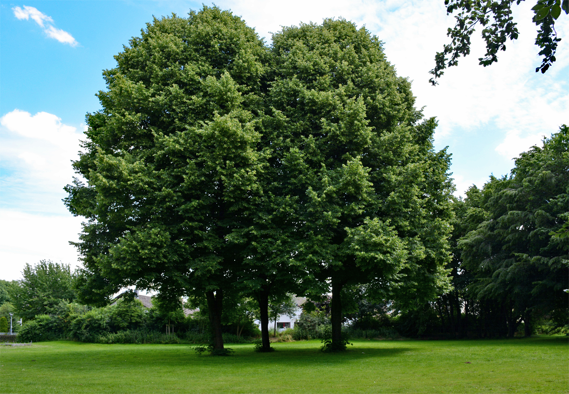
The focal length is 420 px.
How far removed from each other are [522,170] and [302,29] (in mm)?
18734

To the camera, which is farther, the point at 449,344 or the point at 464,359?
the point at 449,344

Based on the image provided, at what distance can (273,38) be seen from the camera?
22109 millimetres

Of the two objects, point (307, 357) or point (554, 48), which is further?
point (307, 357)

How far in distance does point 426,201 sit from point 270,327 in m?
35.2

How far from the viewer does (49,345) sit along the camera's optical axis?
33094mm

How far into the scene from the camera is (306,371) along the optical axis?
12.7 meters

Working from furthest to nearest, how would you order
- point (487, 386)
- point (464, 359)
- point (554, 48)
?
1. point (464, 359)
2. point (487, 386)
3. point (554, 48)

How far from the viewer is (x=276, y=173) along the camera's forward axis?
1808 centimetres

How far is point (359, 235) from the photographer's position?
50.5 feet

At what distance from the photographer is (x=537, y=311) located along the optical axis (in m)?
32.4

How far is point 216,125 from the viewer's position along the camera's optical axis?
1506 centimetres

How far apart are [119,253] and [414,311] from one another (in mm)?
31585

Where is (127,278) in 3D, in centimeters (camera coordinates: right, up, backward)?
(-606, -313, -1616)

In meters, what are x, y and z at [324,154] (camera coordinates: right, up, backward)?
(1.69, 1.80, -17.84)

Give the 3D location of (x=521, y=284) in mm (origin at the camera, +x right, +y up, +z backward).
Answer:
(15393, -5670, -27172)

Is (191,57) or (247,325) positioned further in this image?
(247,325)

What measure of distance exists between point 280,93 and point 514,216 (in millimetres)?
17829

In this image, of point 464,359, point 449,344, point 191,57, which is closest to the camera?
point 464,359

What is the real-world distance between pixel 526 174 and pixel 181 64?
23877 millimetres

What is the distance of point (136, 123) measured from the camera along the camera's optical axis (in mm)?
17156

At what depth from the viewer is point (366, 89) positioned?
18.8m

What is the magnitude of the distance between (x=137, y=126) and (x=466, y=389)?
14.9 metres
